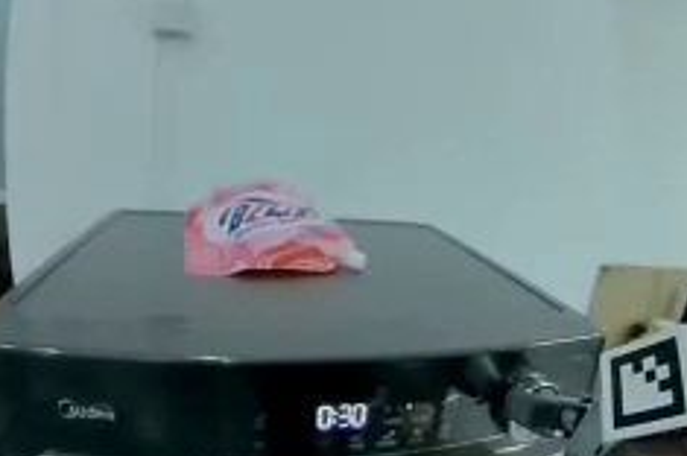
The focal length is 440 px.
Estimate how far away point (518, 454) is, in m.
0.406
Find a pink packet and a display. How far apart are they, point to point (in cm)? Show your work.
Pink packet: at (249, 232), depth: about 52.8 cm
Display: at (334, 419), depth: about 33.6 cm
Gap across the image: about 18.9 cm
Depth gap = 52.8 - 33.6 = 19.2 cm
Total distance = sqrt(gap across the image^2 + depth gap^2) = sqrt(18.9^2 + 19.2^2) = 26.9 cm
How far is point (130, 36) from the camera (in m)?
0.847
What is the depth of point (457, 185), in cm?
114.0
